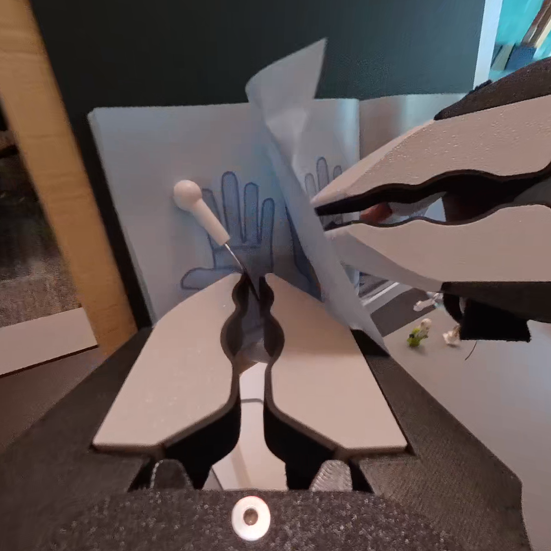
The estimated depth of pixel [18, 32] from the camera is 3 inches.
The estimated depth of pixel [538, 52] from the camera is 174 inches.
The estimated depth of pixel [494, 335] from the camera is 5 inches.
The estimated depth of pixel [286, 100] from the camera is 5 inches.
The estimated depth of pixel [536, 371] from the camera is 17 inches.
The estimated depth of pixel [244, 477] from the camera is 10 inches.
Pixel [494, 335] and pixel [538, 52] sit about 236 inches from each other.
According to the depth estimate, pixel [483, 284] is 5 inches from the camera.
